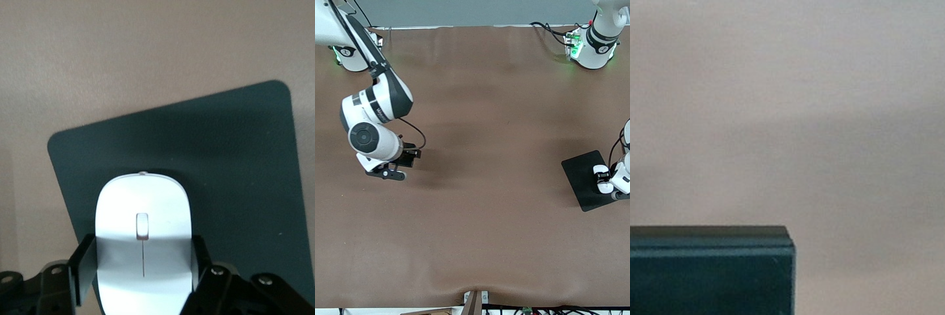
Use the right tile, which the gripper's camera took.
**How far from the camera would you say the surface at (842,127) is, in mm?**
252

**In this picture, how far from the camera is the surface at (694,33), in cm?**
22.1

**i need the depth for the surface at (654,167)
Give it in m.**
0.237

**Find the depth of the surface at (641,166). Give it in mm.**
236

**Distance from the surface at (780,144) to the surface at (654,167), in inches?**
2.4

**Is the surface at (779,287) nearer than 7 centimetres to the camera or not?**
No.

